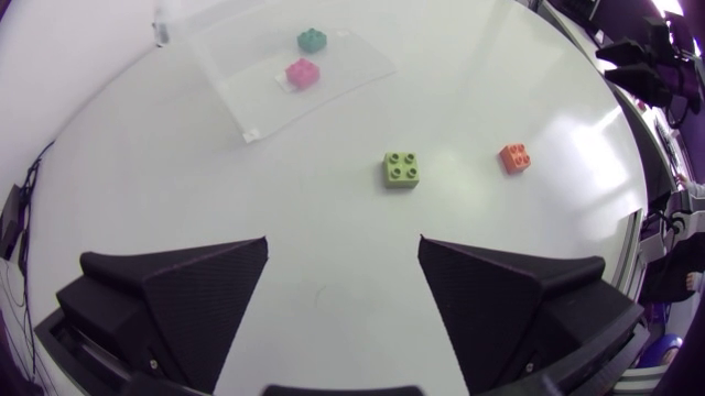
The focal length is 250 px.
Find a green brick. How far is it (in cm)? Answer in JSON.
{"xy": [401, 168], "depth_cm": 24.0}
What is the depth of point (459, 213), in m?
0.241
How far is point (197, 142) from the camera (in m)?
0.271
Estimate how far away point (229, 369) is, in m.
0.171
